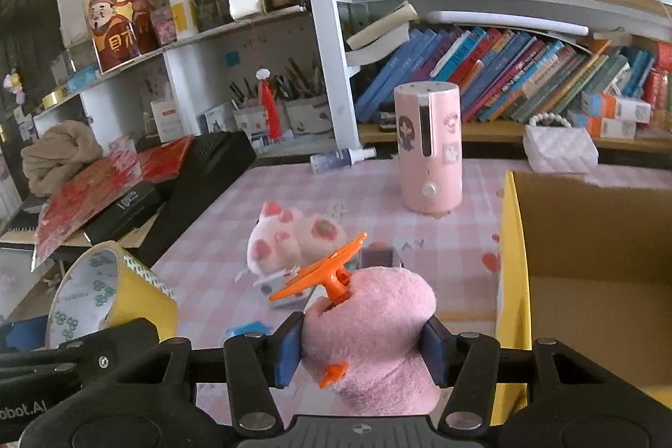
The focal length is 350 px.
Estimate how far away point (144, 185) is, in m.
0.56
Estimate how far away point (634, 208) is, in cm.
25.8
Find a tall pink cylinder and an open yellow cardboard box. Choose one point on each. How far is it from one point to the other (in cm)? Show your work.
Tall pink cylinder: pixel (431, 150), depth ≈ 41.3 cm
Open yellow cardboard box: pixel (621, 281), depth ≈ 30.5 cm
Difference across the image ≈ 25.3 cm
Depth difference = 41.3 - 30.5 = 10.8 cm
Total distance = √(difference across the image² + depth difference²) = √(25.3² + 10.8²) = 27.5 cm
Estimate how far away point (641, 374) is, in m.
0.22
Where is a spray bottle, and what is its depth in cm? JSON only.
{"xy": [342, 159], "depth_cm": 62.2}
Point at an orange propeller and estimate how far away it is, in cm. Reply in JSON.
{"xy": [336, 273], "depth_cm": 13.1}
